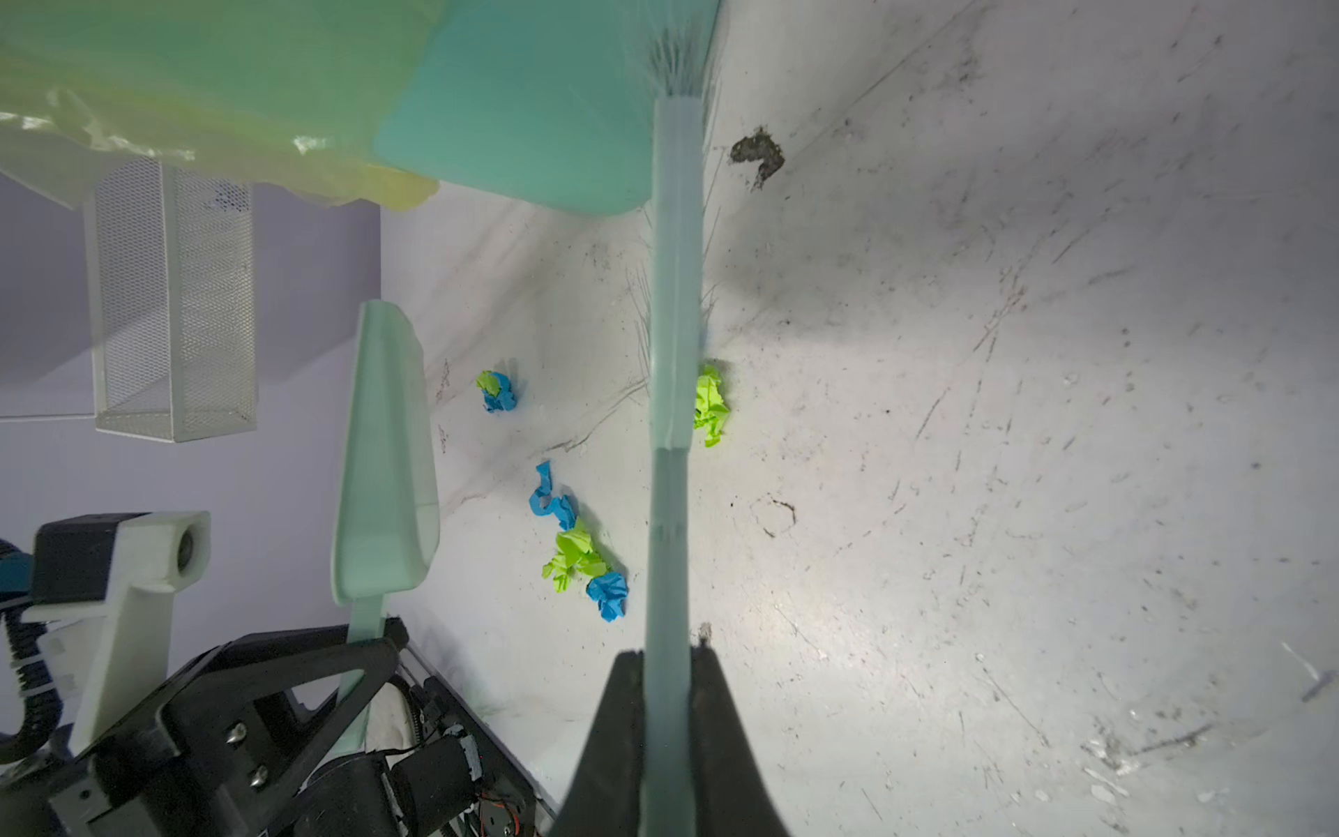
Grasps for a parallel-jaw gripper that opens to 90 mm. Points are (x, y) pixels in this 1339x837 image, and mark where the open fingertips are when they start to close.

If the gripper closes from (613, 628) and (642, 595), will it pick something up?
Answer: No

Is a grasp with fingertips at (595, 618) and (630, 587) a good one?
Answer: No

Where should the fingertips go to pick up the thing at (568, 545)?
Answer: [[582, 580], [607, 545]]

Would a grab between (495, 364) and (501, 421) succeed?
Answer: Yes

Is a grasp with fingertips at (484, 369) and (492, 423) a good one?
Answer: No

